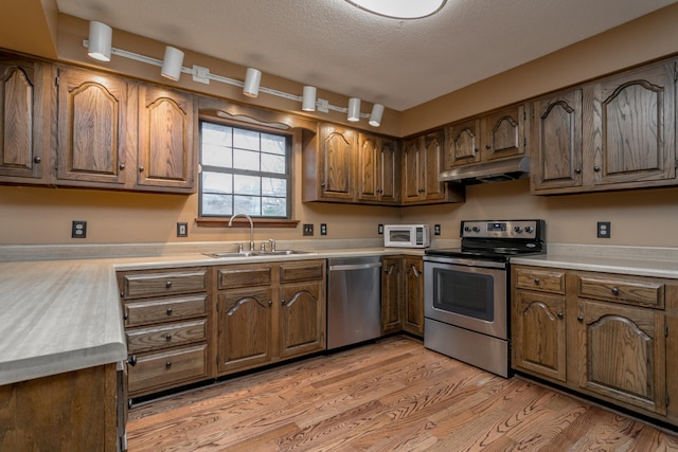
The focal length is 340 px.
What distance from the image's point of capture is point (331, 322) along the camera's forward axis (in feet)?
9.35

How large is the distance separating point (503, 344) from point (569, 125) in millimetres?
1664

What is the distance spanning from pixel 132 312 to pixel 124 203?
88 cm

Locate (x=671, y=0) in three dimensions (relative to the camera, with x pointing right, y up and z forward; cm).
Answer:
(191, 130, 194)

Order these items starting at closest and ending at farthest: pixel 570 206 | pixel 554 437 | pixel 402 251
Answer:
pixel 554 437, pixel 570 206, pixel 402 251

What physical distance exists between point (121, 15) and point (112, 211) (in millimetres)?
1284

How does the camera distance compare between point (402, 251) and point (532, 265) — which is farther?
point (402, 251)

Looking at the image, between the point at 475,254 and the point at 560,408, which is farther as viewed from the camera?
the point at 475,254

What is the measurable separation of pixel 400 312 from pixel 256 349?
58.3 inches

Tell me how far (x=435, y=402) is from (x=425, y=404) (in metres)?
0.08

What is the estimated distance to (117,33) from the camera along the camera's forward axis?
7.36 feet

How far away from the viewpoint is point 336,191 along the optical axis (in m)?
3.25

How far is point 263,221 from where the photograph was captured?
3053 millimetres

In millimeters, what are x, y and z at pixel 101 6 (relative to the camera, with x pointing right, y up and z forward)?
(-1421, 1310, 2016)

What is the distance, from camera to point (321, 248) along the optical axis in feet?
11.3

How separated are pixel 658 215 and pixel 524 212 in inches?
34.6

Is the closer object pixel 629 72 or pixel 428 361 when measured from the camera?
pixel 629 72

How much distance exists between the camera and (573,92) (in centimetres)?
242

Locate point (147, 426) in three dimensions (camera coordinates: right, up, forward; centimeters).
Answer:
(-106, -111, 186)

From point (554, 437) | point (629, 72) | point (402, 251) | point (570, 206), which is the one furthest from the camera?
point (402, 251)

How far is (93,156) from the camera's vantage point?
2158mm

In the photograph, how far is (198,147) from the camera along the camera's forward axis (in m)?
2.77

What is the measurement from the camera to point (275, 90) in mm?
2902
